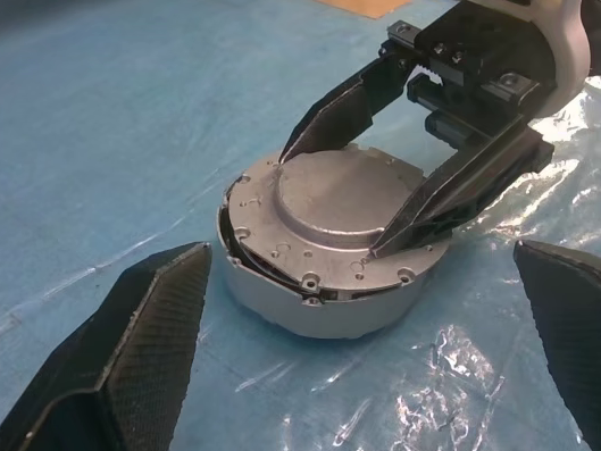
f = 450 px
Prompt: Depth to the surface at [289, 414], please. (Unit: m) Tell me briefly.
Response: The z-distance from the camera to the surface at [289, 414] is 0.165 meters.

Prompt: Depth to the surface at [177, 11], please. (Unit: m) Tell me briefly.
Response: The z-distance from the camera to the surface at [177, 11] is 0.419 meters.

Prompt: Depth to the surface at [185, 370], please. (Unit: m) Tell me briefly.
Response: The z-distance from the camera to the surface at [185, 370] is 0.091 meters.

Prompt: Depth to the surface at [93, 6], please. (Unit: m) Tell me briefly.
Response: The z-distance from the camera to the surface at [93, 6] is 0.422 meters.

